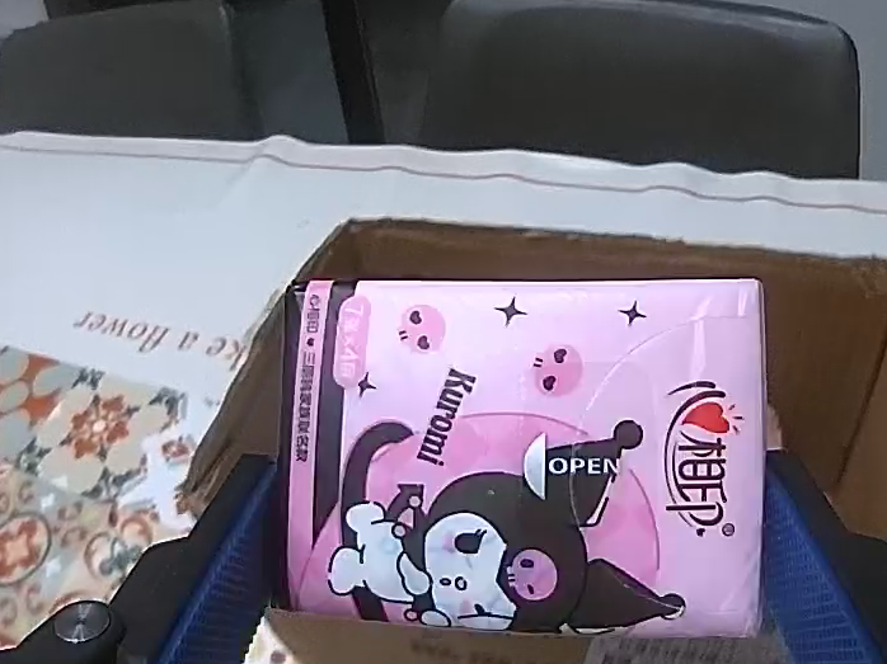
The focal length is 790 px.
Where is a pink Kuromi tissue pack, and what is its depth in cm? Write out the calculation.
Position in the image: (506, 458)
Edges: (523, 285), (523, 631)
Size in pixels = 631 - 285 = 346 px
True size: about 4.8 cm
Depth = focal length * true size / size in pixels = 790 * 4.8 / 346 = 11.0 cm
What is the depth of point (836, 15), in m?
1.28
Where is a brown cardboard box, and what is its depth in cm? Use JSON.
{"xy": [853, 344], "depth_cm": 29.7}
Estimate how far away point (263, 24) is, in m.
1.84
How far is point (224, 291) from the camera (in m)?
0.54
